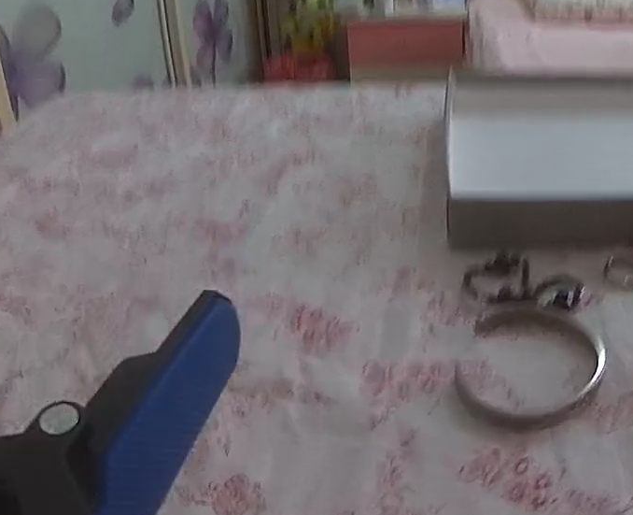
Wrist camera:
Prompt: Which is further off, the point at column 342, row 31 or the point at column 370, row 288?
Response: the point at column 342, row 31

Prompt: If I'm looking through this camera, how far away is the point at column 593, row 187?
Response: 0.335 m

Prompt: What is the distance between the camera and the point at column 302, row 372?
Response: 0.252 m

